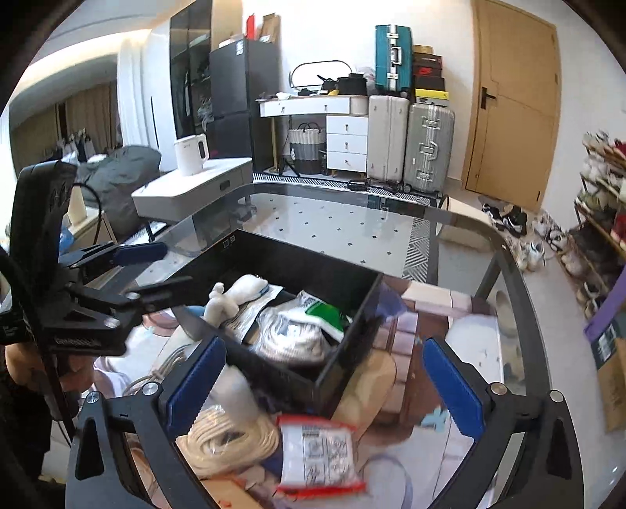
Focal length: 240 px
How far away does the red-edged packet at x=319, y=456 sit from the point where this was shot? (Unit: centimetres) It's 12.7 cm away.
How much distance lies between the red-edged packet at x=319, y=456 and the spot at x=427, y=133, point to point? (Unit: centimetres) About 185.0 cm.
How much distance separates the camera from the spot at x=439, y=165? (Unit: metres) It's roughly 1.513 m from the lens.
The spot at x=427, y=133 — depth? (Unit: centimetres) Depth: 140.3 cm.
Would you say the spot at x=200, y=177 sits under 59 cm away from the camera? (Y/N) N.
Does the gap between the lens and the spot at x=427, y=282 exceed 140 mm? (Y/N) Y.
